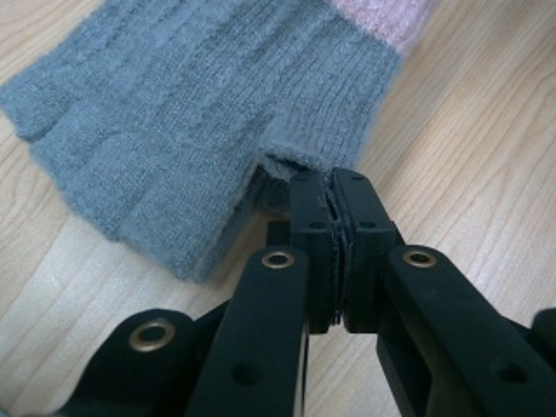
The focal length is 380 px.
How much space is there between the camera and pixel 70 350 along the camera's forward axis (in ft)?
0.436

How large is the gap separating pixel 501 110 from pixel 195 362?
0.168 meters

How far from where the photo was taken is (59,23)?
188 mm

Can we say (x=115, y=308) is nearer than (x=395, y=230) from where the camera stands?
No

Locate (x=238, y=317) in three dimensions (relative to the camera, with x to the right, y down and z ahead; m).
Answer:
(-0.006, 0.018, 0.061)

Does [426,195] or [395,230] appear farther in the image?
[426,195]

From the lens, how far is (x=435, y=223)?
0.477 ft

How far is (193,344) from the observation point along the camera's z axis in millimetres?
60

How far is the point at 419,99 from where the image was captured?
6.55 inches

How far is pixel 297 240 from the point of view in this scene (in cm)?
8.2

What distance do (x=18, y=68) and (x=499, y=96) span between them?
0.220m

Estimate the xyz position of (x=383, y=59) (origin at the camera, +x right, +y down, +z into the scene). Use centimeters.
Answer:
(3.8, -5.4, 13.4)

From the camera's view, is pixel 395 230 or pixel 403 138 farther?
pixel 403 138

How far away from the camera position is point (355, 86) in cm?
13.2

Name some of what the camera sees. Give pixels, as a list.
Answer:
- glove (193, 112)

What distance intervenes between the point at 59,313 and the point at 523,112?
0.206m

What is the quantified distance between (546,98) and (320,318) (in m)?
0.159

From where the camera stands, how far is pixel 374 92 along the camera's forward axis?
0.431 feet
